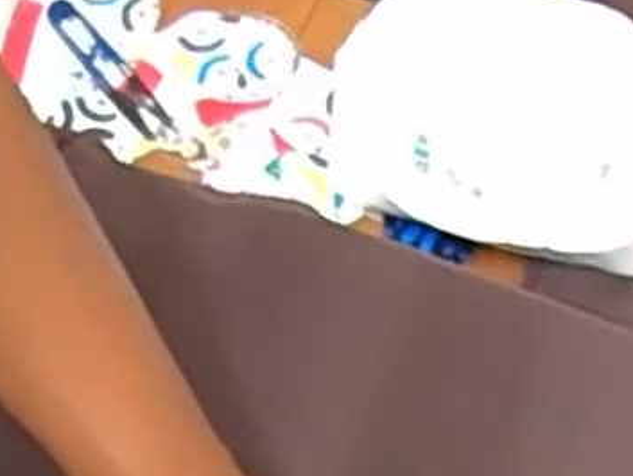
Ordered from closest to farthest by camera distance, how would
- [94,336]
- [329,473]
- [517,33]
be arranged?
[94,336], [329,473], [517,33]

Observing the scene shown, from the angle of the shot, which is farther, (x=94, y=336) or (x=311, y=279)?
(x=311, y=279)

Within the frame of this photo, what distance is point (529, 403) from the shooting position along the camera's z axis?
1.794ft

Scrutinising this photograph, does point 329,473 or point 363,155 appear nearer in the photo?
point 329,473

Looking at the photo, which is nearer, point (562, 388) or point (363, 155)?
point (562, 388)

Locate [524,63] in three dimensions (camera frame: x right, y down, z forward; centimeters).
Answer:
(11.8, -9.9, 70.9)

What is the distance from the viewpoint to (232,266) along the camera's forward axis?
0.578m

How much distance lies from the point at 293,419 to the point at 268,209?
0.103m

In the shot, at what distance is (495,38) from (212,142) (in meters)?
0.172

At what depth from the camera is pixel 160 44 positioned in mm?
748

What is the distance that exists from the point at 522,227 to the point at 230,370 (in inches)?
8.51

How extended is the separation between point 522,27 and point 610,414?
0.257 m

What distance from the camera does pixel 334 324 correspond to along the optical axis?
22.31 inches

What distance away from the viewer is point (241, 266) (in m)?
0.577

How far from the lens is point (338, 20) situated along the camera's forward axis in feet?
2.525

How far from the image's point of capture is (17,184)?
16.44 inches

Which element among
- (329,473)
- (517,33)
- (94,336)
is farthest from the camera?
(517,33)

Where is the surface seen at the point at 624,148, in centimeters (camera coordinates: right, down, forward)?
(17.0, -4.9, 68.8)

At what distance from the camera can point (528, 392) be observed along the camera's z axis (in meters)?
0.548

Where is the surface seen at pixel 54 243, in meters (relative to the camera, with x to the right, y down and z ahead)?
(-0.087, 0.002, 0.426)

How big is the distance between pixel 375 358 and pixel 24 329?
0.596ft

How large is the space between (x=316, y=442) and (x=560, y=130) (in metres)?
0.253

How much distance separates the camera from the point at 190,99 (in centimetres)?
72.7
